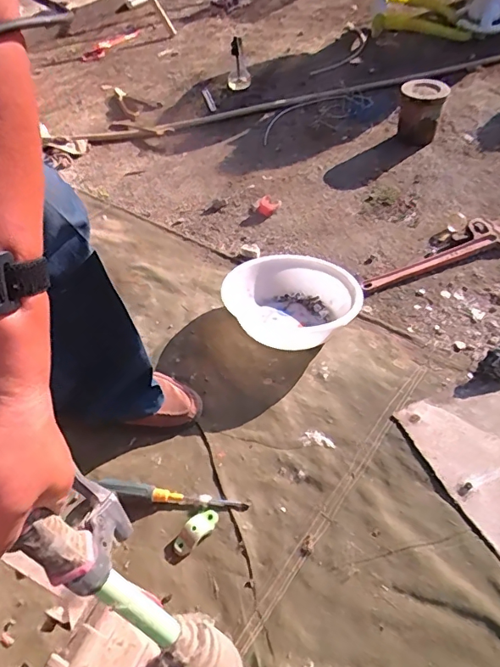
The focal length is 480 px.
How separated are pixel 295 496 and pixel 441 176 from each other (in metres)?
0.97

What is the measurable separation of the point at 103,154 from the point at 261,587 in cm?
139.1

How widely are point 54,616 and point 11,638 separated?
9.2 centimetres

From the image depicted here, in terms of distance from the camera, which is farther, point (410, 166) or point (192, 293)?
point (410, 166)

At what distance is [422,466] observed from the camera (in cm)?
70.0

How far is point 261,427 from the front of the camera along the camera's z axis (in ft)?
2.56

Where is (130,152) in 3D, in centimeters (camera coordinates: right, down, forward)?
(-38.5, -58.1, 153.1)

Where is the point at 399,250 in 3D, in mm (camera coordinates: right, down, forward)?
(337, -186, 1073)

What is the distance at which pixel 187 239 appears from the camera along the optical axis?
1.20 meters

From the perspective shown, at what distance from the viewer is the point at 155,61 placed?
7.139 ft

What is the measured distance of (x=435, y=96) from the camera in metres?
1.35

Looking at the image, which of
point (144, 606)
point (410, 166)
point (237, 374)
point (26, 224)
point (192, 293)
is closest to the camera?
point (26, 224)

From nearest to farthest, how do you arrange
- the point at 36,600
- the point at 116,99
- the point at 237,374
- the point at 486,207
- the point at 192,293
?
1. the point at 36,600
2. the point at 237,374
3. the point at 192,293
4. the point at 486,207
5. the point at 116,99

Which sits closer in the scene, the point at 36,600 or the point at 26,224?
the point at 26,224

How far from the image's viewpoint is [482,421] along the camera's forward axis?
73.0cm

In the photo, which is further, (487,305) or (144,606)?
(487,305)

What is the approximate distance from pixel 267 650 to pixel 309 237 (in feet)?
2.81

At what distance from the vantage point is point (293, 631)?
0.58 m

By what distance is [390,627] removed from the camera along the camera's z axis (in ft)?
1.86

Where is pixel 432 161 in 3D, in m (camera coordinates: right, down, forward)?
(0.506, -0.475, 1.320)

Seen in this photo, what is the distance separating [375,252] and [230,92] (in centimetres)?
115.5

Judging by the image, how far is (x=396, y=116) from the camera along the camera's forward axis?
4.955 ft

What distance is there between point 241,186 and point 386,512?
991 millimetres
